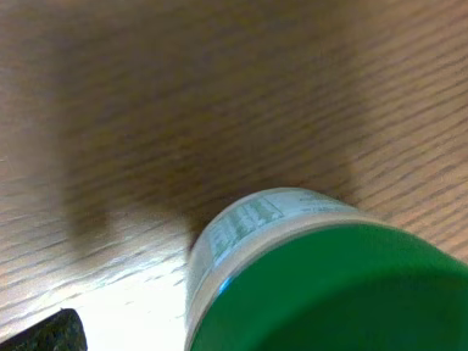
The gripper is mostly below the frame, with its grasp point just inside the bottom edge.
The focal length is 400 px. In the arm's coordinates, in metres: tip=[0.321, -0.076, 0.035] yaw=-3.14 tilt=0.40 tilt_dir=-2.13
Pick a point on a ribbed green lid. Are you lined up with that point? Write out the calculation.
Ribbed green lid: pixel (357, 327)
Spot straight below the gripper: (248, 283)
Error right in the picture ~ 0.006 m
Error up in the picture ~ 0.017 m (measured in the arm's xy plane; from this camera angle, the point appears below the landing spot)
Picture right, in the arm's axes = (cos(yaw), sin(yaw)) = (cos(-3.14), sin(-3.14)) = (-1.000, -0.002)
Picture up, in the arm's axes = (-sin(yaw), cos(yaw)) = (0.002, -1.000)
Move = error right * picture right + error up * picture up = 0.006 * (-1.000, -0.002) + 0.017 * (0.002, -1.000) = (-0.006, -0.017) m
Goal = tip + move = (0.321, -0.076) + (-0.006, -0.017) = (0.315, -0.093) m
Distance to move = sqrt((-0.006)**2 + (-0.017)**2) = 0.018 m
Lined up (within 0.02 m)? 0.018 < 0.02, so yes
